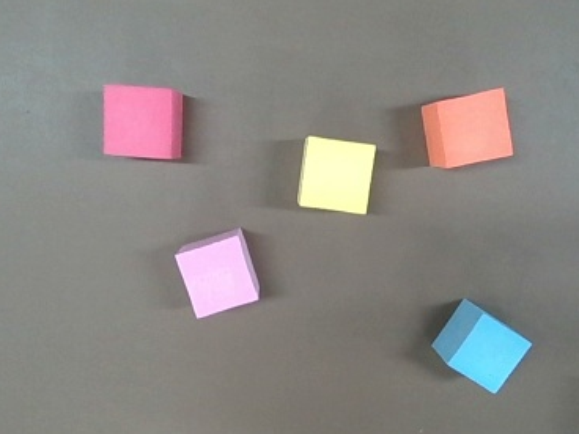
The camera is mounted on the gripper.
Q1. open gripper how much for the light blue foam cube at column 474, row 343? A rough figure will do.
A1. roughly 8 cm

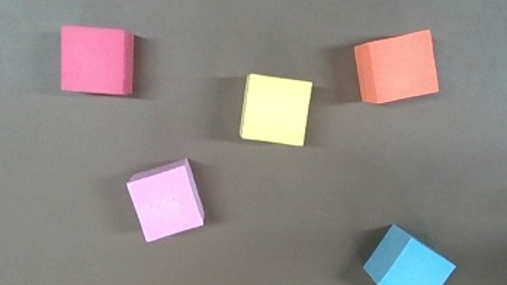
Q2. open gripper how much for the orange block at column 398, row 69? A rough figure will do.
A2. roughly 7 cm

